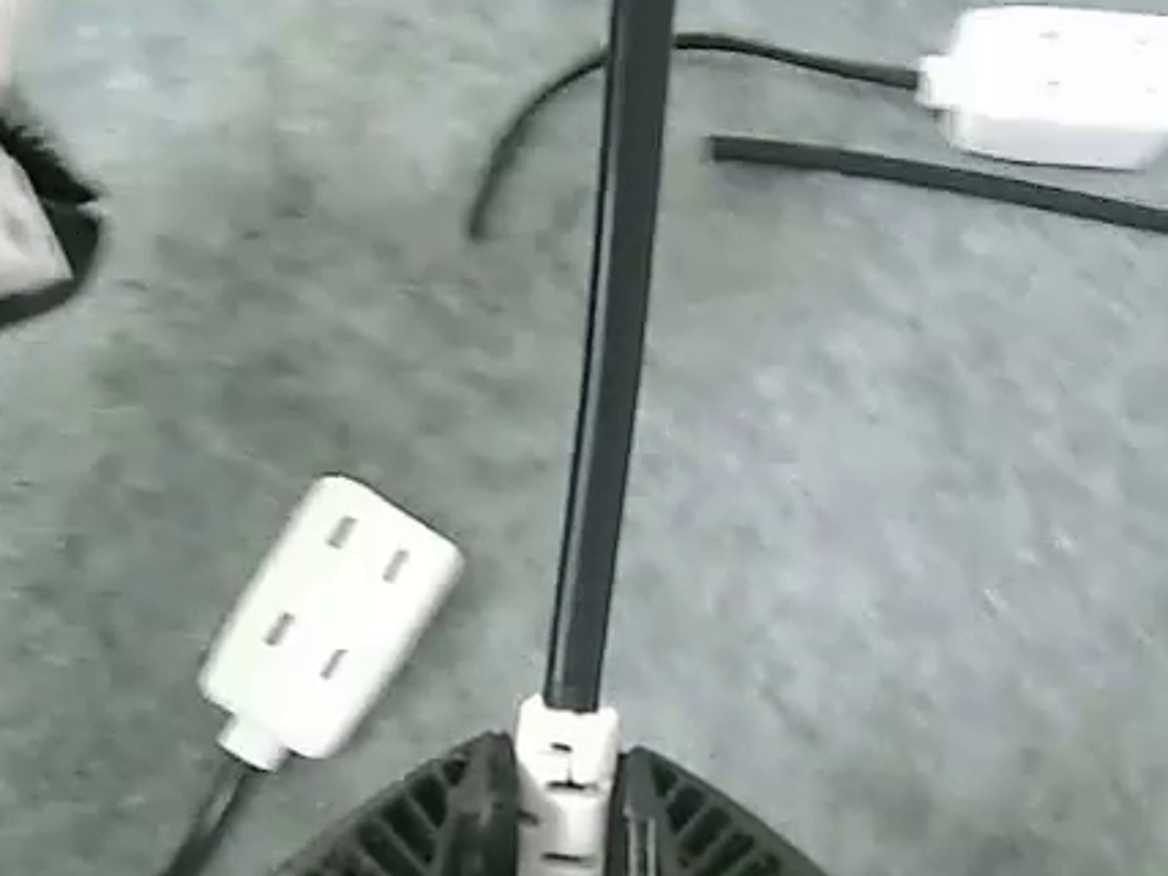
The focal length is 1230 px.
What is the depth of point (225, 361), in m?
0.260
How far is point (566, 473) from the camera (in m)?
0.266
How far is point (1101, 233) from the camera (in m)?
0.296
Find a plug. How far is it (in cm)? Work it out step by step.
Position in the image: (358, 577)
Endpoints: (236, 755), (400, 510)
Size in the image = sqrt((400 - 236)**2 + (755 - 510)**2) = 295 px
Actual size ~ 5.8 cm
Depth = focal length * actual size / size in the image = 1230 * 5.8 / 295 = 24.2 cm
